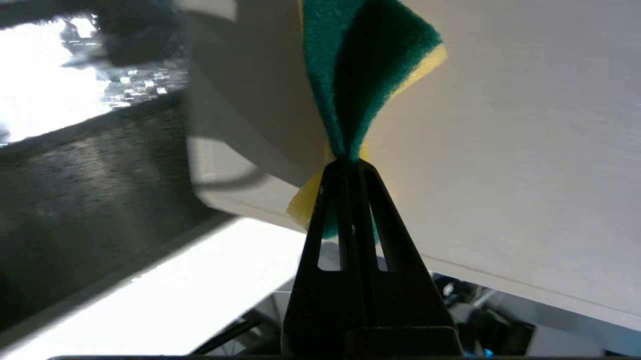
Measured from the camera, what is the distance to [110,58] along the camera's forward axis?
1.058 feet

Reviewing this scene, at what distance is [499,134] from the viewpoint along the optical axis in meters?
0.138

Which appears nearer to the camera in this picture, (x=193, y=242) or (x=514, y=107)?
(x=514, y=107)

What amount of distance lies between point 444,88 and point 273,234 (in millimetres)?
175

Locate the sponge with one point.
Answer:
[365, 70]

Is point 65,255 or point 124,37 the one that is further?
point 124,37

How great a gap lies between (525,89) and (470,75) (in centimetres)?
2.1

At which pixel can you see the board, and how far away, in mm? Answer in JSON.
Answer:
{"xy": [501, 150], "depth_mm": 140}

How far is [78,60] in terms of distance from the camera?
0.307 meters

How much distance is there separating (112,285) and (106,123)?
209 millimetres

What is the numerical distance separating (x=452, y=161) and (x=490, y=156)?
15 mm

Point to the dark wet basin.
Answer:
[74,189]

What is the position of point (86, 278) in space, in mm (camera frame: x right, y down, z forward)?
(-148, 59, 205)

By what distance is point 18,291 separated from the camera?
0.673 feet

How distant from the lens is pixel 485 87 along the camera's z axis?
13.2cm

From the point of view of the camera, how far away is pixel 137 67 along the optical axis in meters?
0.339

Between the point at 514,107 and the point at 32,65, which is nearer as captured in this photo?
the point at 514,107

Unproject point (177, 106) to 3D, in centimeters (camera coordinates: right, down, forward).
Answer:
(-15.8, -8.7, 36.3)

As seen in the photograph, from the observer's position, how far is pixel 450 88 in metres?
0.137

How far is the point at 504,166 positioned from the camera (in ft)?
0.468
